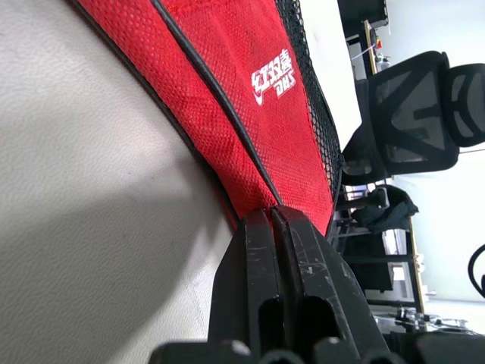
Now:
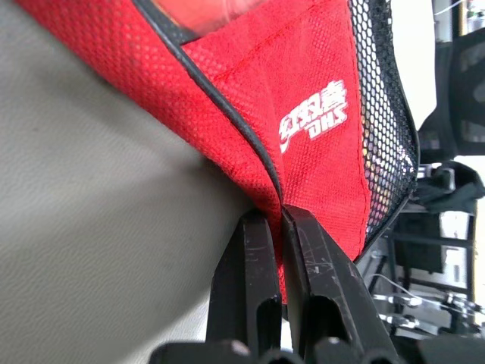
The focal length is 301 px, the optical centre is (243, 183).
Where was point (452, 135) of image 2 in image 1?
[380, 158]
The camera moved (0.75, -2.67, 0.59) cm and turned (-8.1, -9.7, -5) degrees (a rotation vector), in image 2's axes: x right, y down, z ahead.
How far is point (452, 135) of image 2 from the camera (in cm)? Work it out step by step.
Match in image 1: (380, 158)
Lens distortion: small
With the camera's turn undone = (380, 158) rotated by (8.1, 9.7, 5) degrees = (455, 126)
Disparity in y = 126 - 135 = -9 px, too small to triangulate
Estimated depth ≈ 92.0 cm
